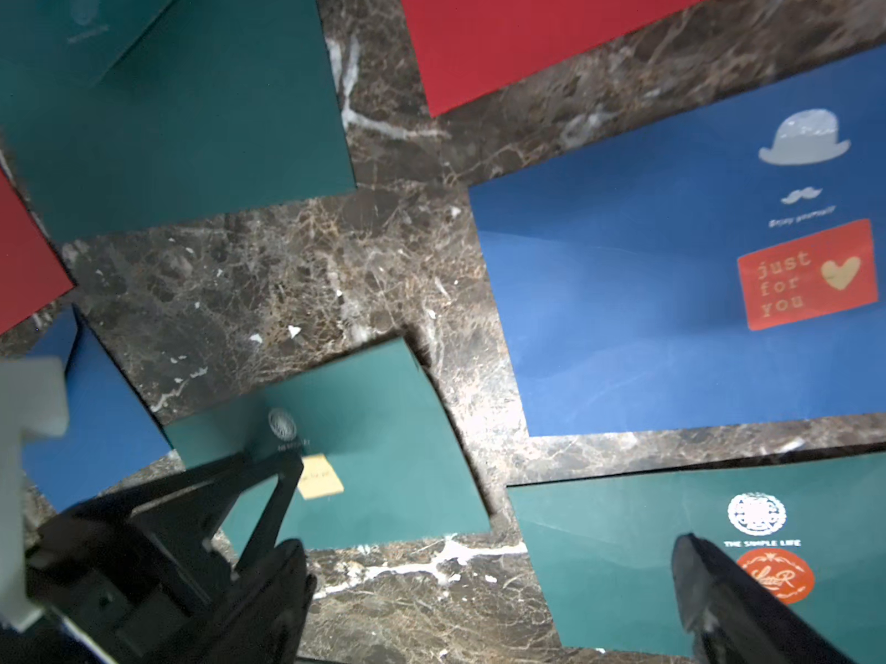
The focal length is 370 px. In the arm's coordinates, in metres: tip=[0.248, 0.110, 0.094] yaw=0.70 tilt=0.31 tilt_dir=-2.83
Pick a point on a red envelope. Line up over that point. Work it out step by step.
Red envelope: pixel (482, 45)
Spot straight below the gripper: (545, 395)
Gap right in the picture ≈ -0.029 m
Gap up in the picture ≈ 0.127 m
Picture right, in the arm's axes = (cos(yaw), sin(yaw)) = (cos(0.70), sin(0.70)) = (0.765, 0.644)
Picture up, in the arm's axes = (-sin(yaw), cos(yaw)) = (-0.644, 0.765)
Move = gap right × picture right + gap up × picture up = -0.029 × (0.765, 0.644) + 0.127 × (-0.644, 0.765) = (-0.104, 0.078) m
Target = tip + move = (0.248, 0.110) + (-0.104, 0.078) = (0.144, 0.188) m
Length of the move = √((-0.104)² + 0.078²) = 0.130 m
Lined up already (within 0.02 m)? 0.130 ≥ 0.02, so no
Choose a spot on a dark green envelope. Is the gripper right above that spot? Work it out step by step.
Dark green envelope: pixel (205, 130)
Spot straight below the gripper: (545, 395)
Gap right in the picture ≈ -0.165 m
Gap up in the picture ≈ 0.107 m
Picture right, in the arm's axes = (cos(yaw), sin(yaw)) = (cos(0.70), sin(0.70)) = (0.765, 0.644)
Picture up, in the arm's axes = (-sin(yaw), cos(yaw)) = (-0.644, 0.765)
Move = gap right × picture right + gap up × picture up = -0.165 × (0.765, 0.644) + 0.107 × (-0.644, 0.765) = (-0.195, -0.024) m
Target = tip + move = (0.248, 0.110) + (-0.195, -0.024) = (0.053, 0.086) m
Length of the move = √((-0.195)² + (-0.024)²) = 0.196 m
Lined up (within 0.02 m)? 0.196 ≥ 0.02, so no
